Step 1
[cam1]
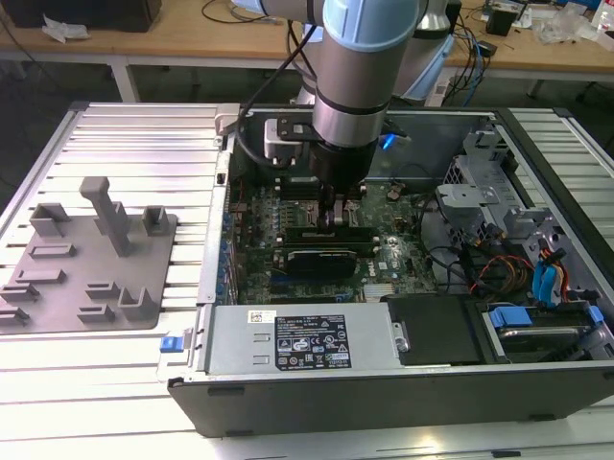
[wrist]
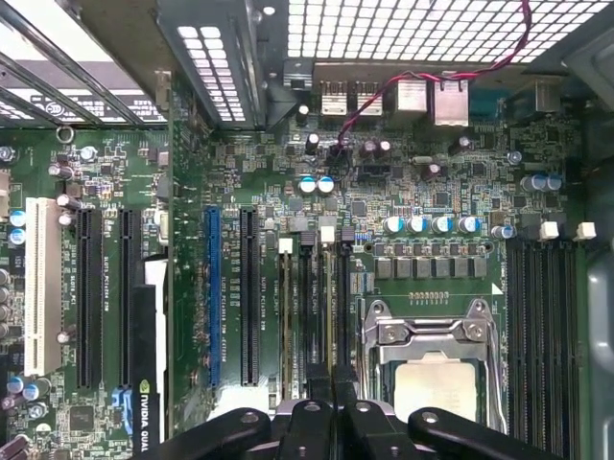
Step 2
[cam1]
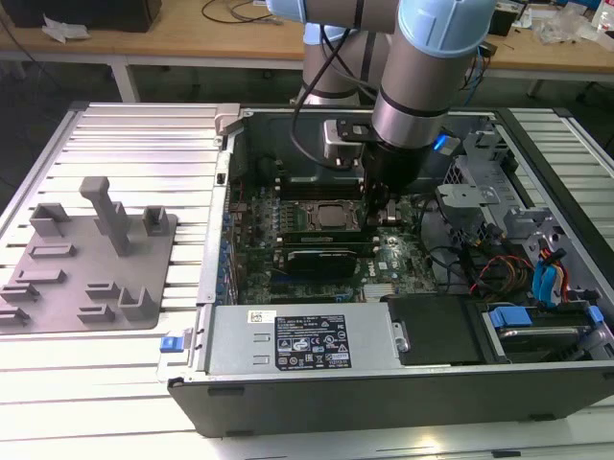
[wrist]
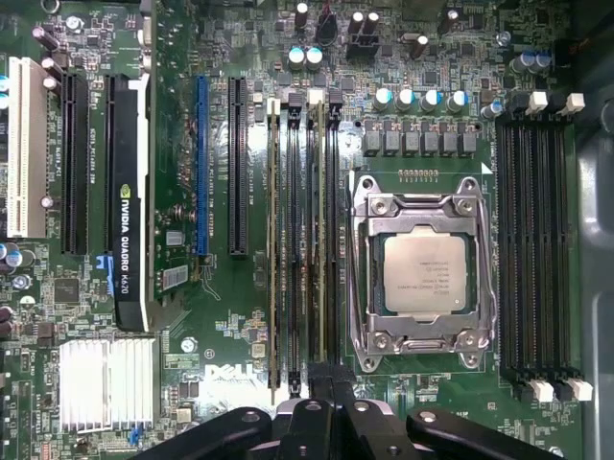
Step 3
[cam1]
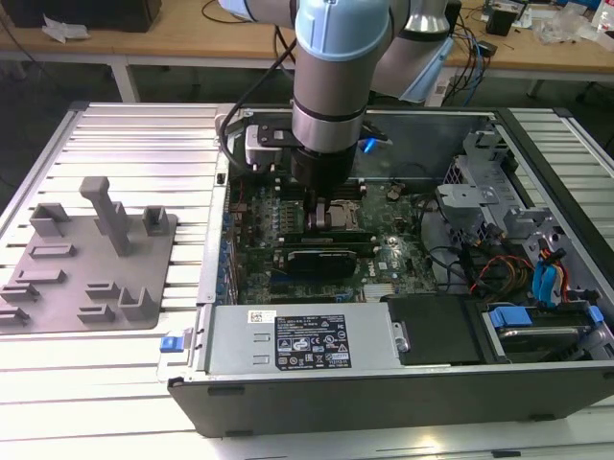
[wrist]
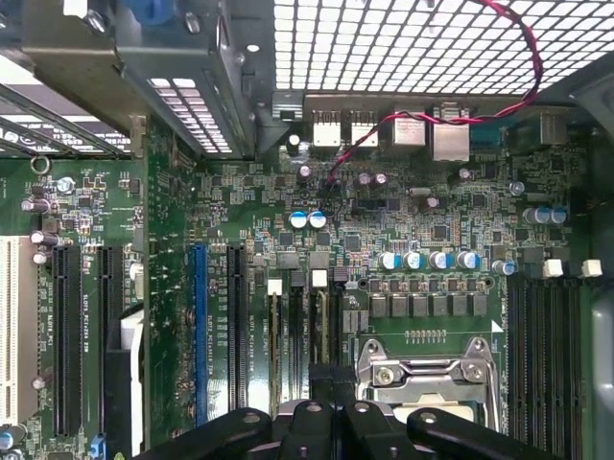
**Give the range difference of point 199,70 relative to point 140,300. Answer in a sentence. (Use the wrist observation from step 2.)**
It's 6.7 centimetres farther away.

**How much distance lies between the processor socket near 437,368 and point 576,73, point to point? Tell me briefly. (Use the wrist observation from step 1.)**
15.3 centimetres or so.

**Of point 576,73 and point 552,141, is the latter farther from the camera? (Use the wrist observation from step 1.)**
Yes

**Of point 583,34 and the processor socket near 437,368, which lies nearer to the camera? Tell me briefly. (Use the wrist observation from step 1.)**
point 583,34

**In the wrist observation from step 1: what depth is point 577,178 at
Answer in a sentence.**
It's 21.2 centimetres away.

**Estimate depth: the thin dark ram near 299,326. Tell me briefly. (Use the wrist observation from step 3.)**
Looks like 18.9 centimetres.

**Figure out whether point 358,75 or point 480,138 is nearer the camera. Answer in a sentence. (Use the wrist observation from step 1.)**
Point 358,75 is closest.

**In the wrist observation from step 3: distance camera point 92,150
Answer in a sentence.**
Its depth is about 17.4 centimetres.

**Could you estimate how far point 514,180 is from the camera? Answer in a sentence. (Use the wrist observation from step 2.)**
I'd say 20.7 centimetres.

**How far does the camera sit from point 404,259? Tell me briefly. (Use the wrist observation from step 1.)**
19.9 centimetres, roughly.

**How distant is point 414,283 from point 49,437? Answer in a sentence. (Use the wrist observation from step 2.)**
I get 20.0 centimetres.

